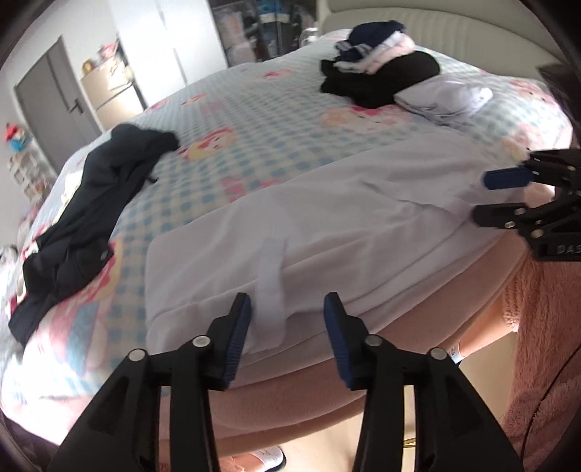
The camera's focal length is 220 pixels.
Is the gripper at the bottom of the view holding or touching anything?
Its black fingers are at the near edge of the pale garment laid on the bed, and they seem to be touching or gripping it.
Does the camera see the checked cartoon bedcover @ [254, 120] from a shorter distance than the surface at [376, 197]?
No
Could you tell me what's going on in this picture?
Black robot grippers are working on a pale garment spread on a bed with a checked, patterned cover, with dark and light clothes lying around it.
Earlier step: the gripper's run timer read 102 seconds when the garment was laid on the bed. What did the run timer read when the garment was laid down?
The run timer read 102 seconds.
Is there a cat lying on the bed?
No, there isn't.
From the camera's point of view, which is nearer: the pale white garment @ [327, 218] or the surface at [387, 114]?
pale white garment @ [327, 218]
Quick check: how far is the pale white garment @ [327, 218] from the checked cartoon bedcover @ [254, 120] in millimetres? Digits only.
349
